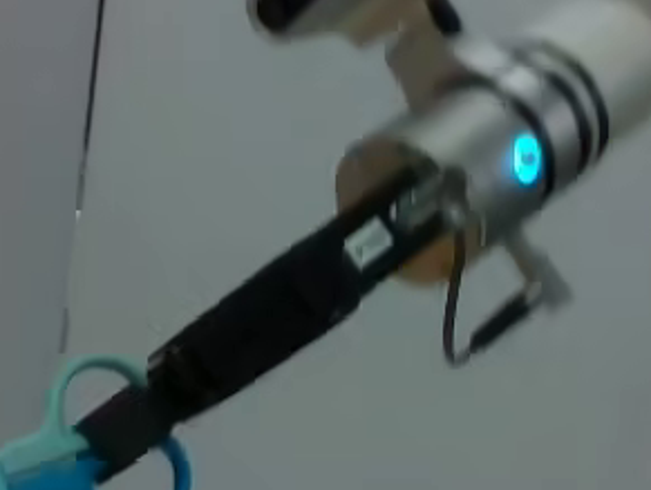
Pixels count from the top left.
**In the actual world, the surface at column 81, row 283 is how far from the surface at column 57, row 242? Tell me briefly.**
Straight line: 3.6cm.

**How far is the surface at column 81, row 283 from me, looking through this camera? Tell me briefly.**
Approximately 90.1cm.

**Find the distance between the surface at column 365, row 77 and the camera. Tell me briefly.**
I'd say 90.7cm.

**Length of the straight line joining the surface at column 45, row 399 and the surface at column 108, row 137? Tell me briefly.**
They're about 18.1cm apart.

